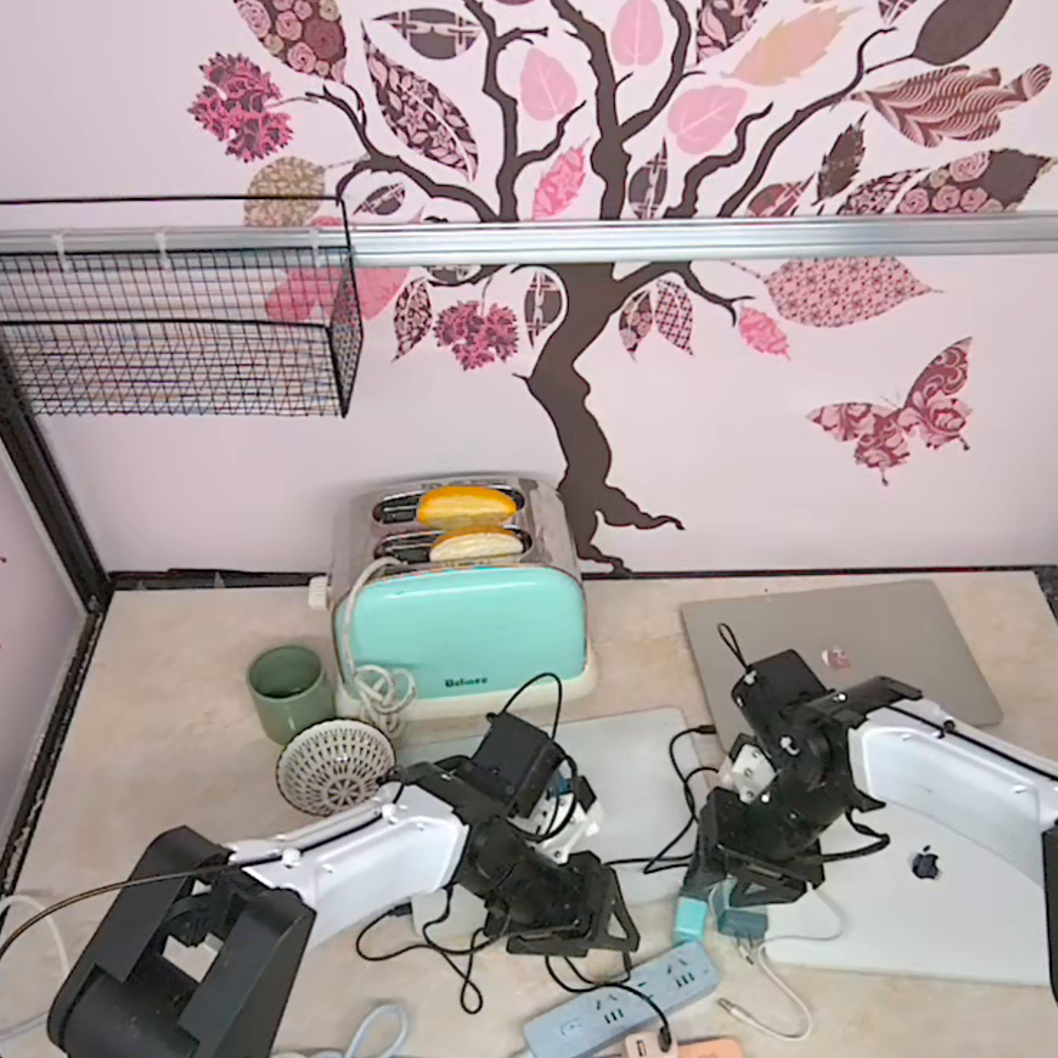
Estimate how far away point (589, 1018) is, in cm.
87.3
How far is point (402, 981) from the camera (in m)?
0.92
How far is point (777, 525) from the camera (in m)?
1.24
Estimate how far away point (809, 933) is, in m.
0.93
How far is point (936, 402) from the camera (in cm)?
111.3
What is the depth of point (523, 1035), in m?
0.87
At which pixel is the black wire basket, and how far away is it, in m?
(244, 298), 0.952 m
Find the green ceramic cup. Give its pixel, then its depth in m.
(290, 690), 1.074 m
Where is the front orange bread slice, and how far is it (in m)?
(459, 545), 0.998 m
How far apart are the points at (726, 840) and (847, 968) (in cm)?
19.5
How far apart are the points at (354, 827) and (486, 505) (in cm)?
49.2
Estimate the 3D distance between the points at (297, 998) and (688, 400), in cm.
71.1
